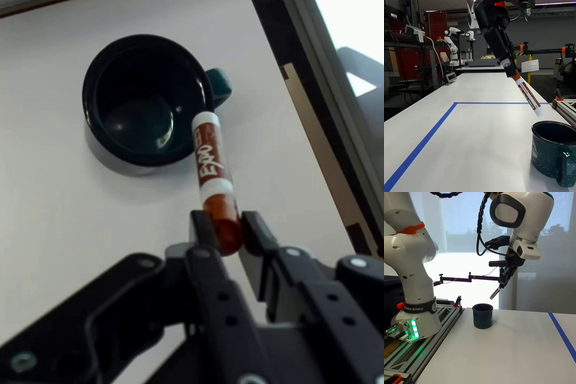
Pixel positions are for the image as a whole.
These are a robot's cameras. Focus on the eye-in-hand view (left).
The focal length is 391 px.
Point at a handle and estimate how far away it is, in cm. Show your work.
Position in the image: (219, 88)
Opposite edges: (215, 68), (224, 102)
Span in pixels = sqrt((224 - 215)**2 + (102 - 68)**2) = 35 px
Actual span ~ 3.0 cm
Depth = focal length * actual span / span in pixels = 391 * 3.0 / 35 = 33.5 cm
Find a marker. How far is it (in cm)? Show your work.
Position in the image: (209, 154)
Opposite edges: (199, 187), (230, 180)
Span in pixels = sqrt((230 - 199)**2 + (187 - 180)**2) = 32 px
Actual span ~ 1.5 cm
Depth = focal length * actual span / span in pixels = 391 * 1.5 / 32 = 18.3 cm
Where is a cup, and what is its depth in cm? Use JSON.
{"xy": [90, 107], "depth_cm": 29.1}
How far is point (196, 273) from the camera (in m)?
0.12
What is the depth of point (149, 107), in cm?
36.4
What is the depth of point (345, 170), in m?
1.29
